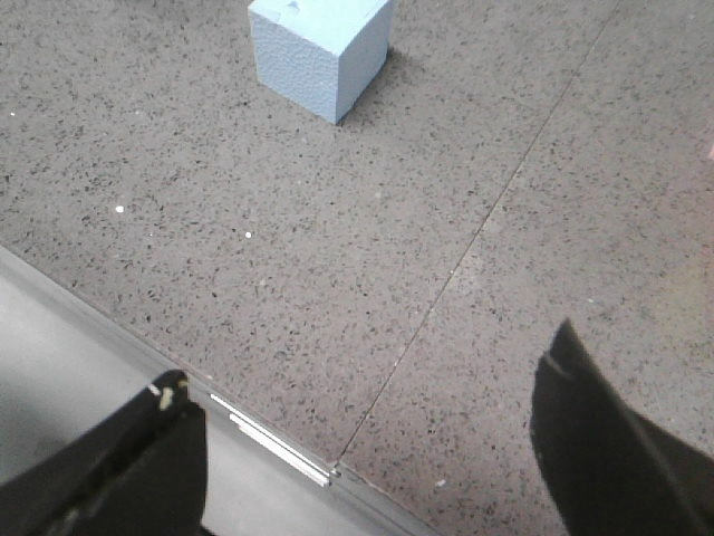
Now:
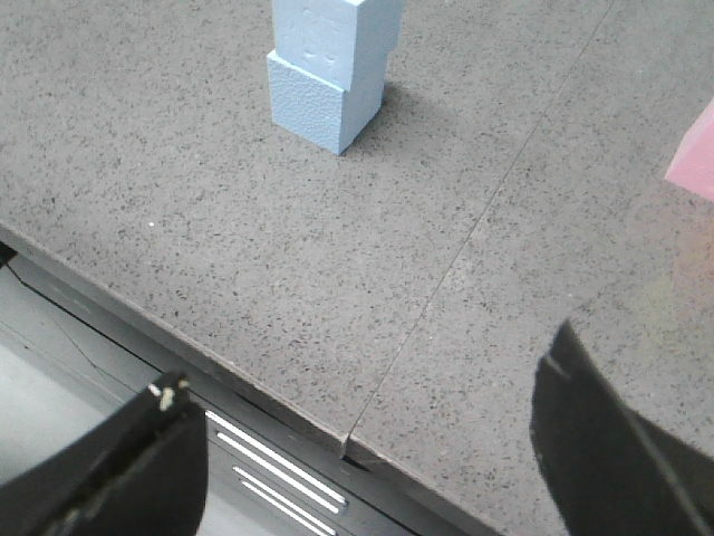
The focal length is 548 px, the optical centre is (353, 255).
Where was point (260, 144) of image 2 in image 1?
[244, 109]
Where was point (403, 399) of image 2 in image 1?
[398, 421]
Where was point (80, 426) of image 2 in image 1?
[83, 353]
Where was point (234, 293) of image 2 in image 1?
[214, 294]
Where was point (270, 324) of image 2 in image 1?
[253, 332]
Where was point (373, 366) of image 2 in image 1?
[366, 383]
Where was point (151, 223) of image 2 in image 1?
[119, 208]
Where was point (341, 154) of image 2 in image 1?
[339, 123]
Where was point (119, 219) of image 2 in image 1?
[83, 203]
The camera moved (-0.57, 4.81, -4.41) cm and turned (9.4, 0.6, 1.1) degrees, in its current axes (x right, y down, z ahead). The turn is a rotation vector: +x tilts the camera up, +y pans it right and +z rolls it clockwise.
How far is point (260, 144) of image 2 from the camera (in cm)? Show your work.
In image 1: (244, 109)
Lens distortion: small
Corrected for the turn = (244, 109) rotated by (-9.4, -0.6, -1.1) degrees = (239, 204)
Disparity in y = 204 - 144 = 60 px
Pixels from centre = 204 - 255 = -51 px
Depth = (focal length * move down - pixels from centre * move ahead) / disparity = (548 * 4.81 - (-51) * (-4.41)) / 60 = (2635.88 - 224.91) / 60 = 2410.97 / 60 = 40.2 cm
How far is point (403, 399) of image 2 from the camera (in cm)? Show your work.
In image 1: (398, 421)
Lens distortion: small
Corrected for the turn = (398, 421) rotated by (-9.4, -0.6, -1.1) degrees = (399, 524)
Disparity in y = 524 - 399 = 125 px
Pixels from centre = 524 - 255 = 269 px
Depth = (focal length * move down - pixels from centre * move ahead) / disparity = (548 * 4.81 - 269 * (-4.41)) / 125 = (2635.88 - (-1186.29)) / 125 = 3822.17 / 125 = 30.6 cm
